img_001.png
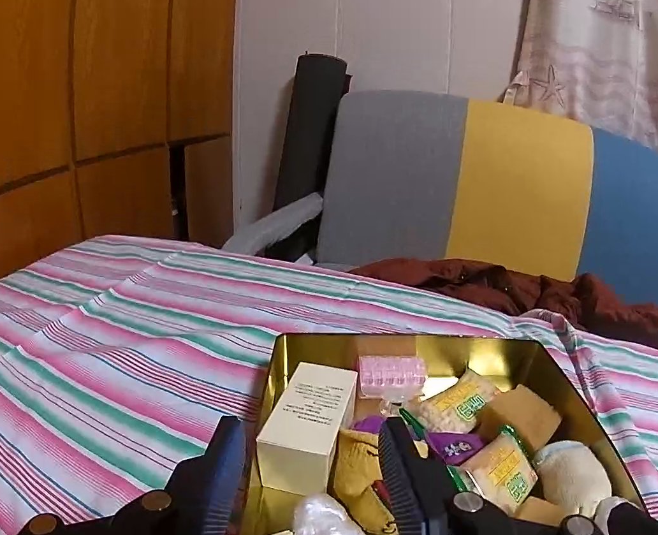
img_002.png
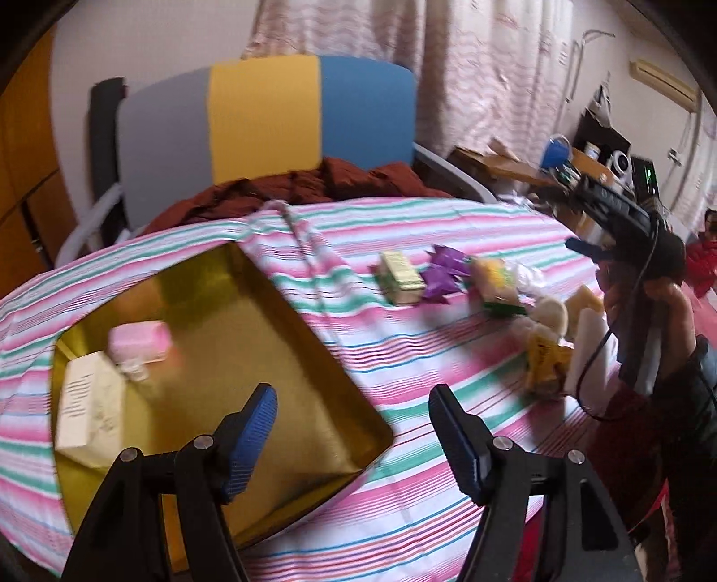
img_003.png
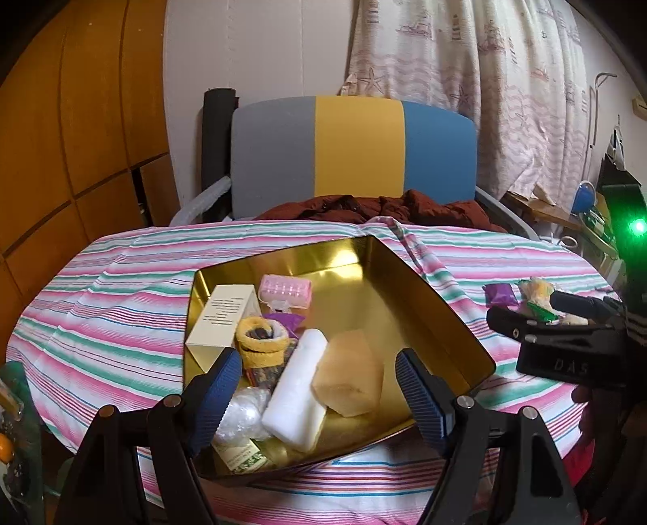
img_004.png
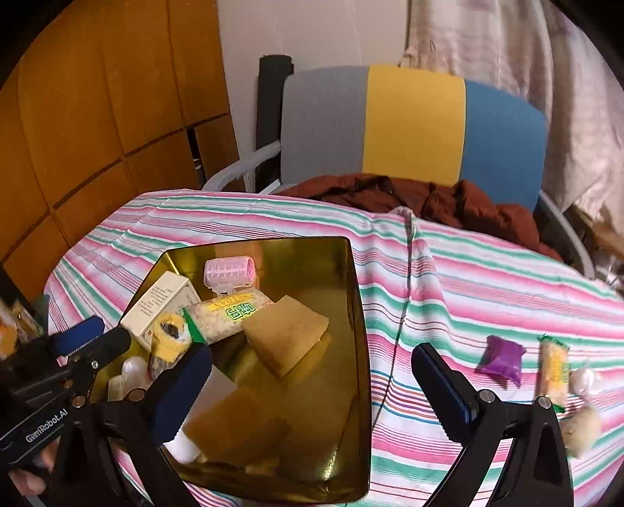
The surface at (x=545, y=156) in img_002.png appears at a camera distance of 127.4 centimetres.
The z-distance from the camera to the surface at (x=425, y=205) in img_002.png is 51.1 centimetres.
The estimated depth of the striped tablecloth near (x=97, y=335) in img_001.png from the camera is 42.3 centimetres.
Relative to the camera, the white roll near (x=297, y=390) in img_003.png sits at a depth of 17.4 centimetres.
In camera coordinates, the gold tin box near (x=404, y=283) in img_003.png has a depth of 32.1 centimetres.
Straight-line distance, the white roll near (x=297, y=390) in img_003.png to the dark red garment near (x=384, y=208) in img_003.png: 81.0 centimetres.
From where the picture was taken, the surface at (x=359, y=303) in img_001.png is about 53.0 centimetres away.
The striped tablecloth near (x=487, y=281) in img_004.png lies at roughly 29.2 centimetres from the camera.
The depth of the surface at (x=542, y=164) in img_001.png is 92.5 centimetres.
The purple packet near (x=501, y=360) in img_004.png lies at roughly 18.4 centimetres from the camera.
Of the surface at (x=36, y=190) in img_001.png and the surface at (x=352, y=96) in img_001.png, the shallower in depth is the surface at (x=36, y=190) in img_001.png.
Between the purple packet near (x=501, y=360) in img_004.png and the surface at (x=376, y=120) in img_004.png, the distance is 86.2 centimetres.
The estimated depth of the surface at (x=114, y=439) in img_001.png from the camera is 27.7 centimetres.
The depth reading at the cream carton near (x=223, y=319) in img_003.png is 24.1 centimetres.
